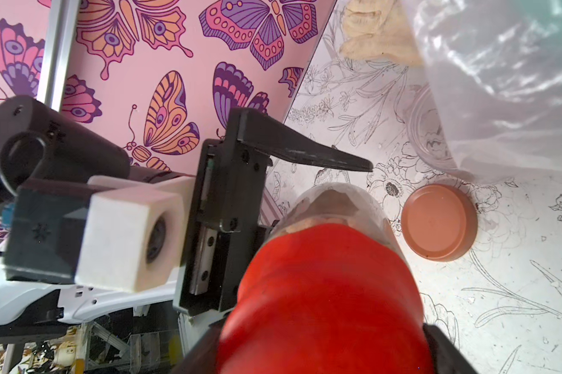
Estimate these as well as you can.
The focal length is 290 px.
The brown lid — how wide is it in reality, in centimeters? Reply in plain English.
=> The brown lid is roughly 8.2cm across.
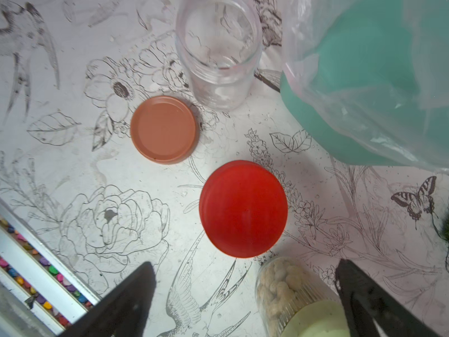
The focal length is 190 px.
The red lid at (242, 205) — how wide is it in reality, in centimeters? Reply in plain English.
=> The red lid at (242, 205) is roughly 6.7cm across.
